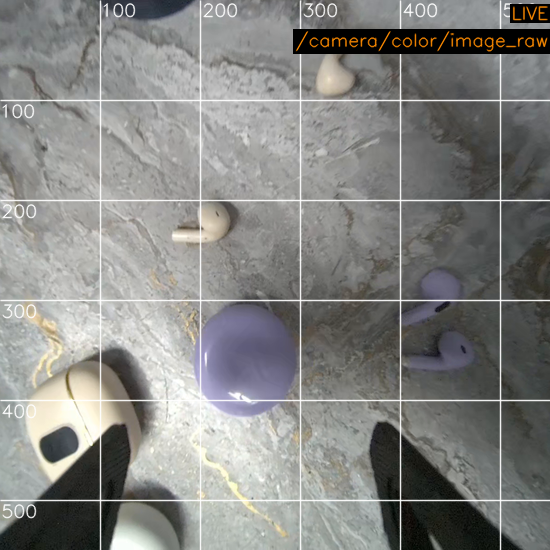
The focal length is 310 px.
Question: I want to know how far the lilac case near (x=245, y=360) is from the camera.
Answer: The camera's distance to the lilac case near (x=245, y=360) comes out to 147 millimeters.

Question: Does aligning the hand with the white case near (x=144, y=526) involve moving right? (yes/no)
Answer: No.

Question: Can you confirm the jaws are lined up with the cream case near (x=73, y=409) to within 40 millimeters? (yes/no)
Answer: No.

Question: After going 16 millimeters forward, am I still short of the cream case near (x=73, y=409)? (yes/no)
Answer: Yes.

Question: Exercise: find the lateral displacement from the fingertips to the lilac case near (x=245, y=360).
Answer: The TCP must translate sideways to align with the lilac case near (x=245, y=360), by 4 millimeters left.

